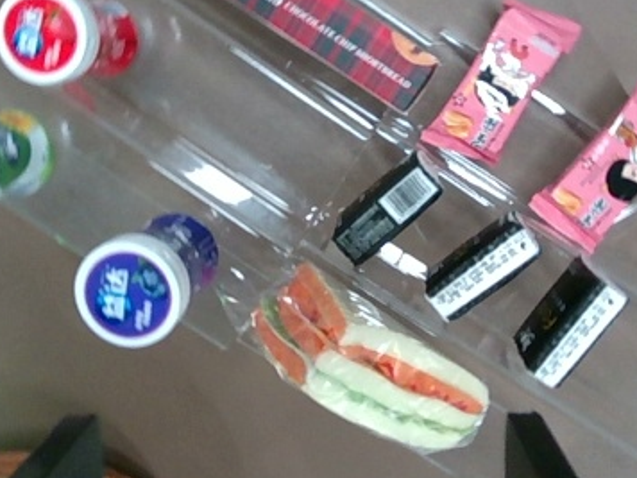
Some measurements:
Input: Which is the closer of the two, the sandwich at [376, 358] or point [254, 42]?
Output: Of the two, the sandwich at [376, 358] and point [254, 42], the one nearest the camera is the sandwich at [376, 358].
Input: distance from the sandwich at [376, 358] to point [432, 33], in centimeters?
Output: In the real scene, the sandwich at [376, 358] and point [432, 33] are separated by 28.9 centimetres, point to point.
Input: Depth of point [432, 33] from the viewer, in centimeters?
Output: Point [432, 33] lies at roughly 52.3 centimetres from the camera.
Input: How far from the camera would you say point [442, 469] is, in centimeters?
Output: The scene depth at point [442, 469] is 60.2 centimetres.
